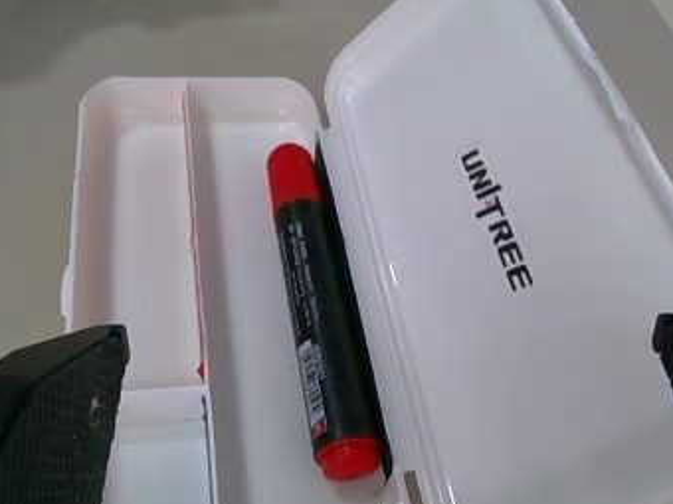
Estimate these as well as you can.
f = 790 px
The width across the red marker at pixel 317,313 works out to 1.9 cm.
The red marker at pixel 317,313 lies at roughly 23.2 cm from the camera.
